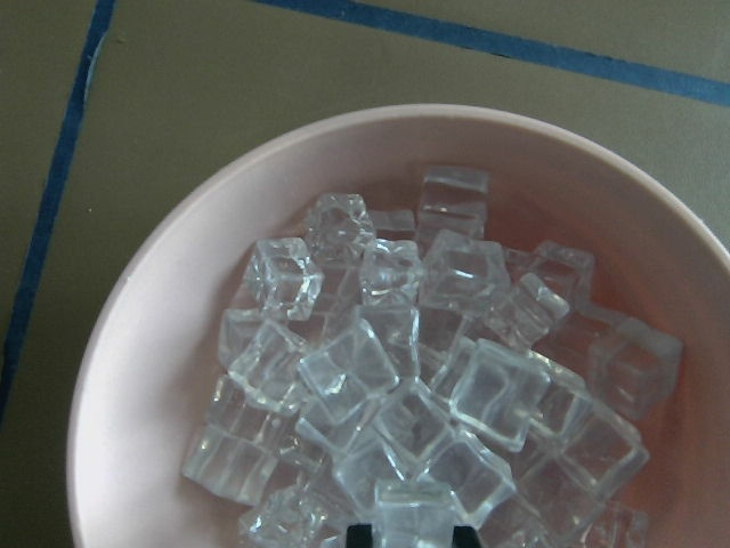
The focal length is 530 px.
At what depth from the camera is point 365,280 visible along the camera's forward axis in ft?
0.61

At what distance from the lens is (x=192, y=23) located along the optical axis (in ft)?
0.83

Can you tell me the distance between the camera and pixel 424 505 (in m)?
0.15

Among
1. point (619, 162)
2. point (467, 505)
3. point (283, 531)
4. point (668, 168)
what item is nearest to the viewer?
point (619, 162)

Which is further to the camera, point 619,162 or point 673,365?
point 673,365

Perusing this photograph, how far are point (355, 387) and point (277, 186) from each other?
0.07m

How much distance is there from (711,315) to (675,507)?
0.228 ft

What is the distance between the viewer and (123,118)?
254 mm

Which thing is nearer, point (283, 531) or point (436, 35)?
point (283, 531)

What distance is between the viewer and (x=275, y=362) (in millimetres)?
186

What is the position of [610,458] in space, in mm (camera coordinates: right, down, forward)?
(83, 63, 178)

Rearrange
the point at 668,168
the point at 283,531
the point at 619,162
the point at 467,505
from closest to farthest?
the point at 619,162
the point at 467,505
the point at 283,531
the point at 668,168

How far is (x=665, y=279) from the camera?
0.16m

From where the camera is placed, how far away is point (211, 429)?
197mm

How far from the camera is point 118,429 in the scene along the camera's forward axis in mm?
164

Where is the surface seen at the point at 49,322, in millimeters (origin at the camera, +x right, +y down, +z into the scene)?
(-152, 24, 253)

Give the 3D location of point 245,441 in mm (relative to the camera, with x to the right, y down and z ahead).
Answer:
(-44, 62, 194)

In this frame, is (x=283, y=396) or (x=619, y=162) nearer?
(x=619, y=162)

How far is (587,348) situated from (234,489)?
0.14 meters

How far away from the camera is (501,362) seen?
173 mm

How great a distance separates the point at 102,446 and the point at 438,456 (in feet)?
0.34

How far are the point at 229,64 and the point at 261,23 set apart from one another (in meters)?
0.03

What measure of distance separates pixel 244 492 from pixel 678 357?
158 mm
